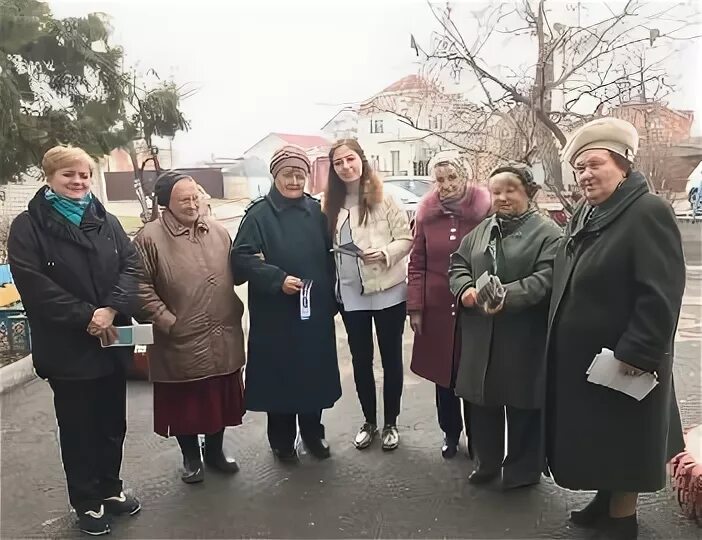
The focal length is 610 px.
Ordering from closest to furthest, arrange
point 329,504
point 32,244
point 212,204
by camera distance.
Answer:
point 32,244 < point 329,504 < point 212,204

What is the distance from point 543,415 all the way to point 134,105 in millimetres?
1877

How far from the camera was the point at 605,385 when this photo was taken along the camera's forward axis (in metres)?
1.54

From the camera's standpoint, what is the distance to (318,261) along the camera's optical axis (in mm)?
2059

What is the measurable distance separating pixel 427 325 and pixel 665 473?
2.77 ft

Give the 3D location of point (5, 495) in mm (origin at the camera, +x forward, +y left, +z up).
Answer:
(1992, 1137, -742)

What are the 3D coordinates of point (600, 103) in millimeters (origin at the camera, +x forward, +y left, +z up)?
(2373, -978, 653)

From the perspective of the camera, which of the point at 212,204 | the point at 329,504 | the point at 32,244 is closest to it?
the point at 32,244

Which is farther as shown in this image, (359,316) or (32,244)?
(359,316)

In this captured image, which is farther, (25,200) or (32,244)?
(25,200)

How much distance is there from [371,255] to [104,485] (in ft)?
3.69

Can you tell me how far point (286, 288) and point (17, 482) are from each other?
45.0 inches

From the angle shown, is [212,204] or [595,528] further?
[212,204]

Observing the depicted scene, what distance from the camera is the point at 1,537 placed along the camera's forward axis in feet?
5.96

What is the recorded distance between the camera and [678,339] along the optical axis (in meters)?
2.55

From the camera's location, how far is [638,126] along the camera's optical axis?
236 centimetres

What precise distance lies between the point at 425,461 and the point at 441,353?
41 cm

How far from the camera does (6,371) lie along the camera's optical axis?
261cm

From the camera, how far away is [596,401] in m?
1.58

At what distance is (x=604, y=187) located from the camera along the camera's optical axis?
1558mm

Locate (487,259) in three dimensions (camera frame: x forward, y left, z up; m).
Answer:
(1.84, -0.41, 0.03)

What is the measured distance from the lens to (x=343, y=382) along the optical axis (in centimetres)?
264

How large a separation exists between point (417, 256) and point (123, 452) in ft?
4.28
